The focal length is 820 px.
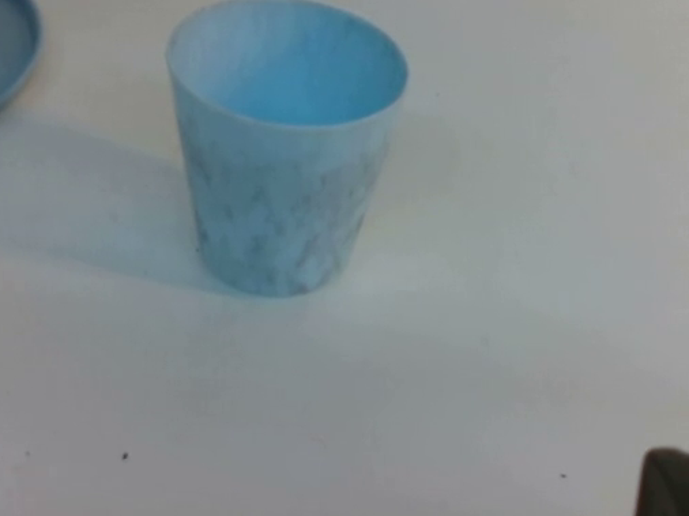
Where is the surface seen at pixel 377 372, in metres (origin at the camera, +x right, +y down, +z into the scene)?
(0.011, 0.039, 0.282)

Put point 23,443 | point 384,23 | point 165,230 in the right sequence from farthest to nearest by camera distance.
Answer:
point 384,23
point 165,230
point 23,443

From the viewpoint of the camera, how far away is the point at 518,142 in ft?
1.253

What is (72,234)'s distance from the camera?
307 mm

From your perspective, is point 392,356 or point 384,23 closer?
point 392,356

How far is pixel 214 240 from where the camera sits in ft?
0.937

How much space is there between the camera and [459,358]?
29.1 centimetres

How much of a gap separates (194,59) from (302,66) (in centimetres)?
3.8

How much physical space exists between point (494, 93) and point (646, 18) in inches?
5.26

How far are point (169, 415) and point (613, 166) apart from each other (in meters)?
0.233

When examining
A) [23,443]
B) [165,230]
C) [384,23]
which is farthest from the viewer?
[384,23]

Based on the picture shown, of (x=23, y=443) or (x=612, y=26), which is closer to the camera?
(x=23, y=443)

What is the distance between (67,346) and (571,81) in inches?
11.03

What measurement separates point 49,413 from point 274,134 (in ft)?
0.364

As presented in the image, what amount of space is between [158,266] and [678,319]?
19.9cm

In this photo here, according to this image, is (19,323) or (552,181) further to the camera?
(552,181)

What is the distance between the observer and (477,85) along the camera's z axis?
40.9 centimetres

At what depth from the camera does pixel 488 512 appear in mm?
252

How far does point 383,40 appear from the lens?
10.52 inches

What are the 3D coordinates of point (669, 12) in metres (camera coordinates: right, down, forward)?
(0.189, -0.142, 0.484)

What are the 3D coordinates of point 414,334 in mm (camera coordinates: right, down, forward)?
(25, 28, 296)

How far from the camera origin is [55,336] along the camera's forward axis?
0.276m

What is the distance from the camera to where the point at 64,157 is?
33.5cm
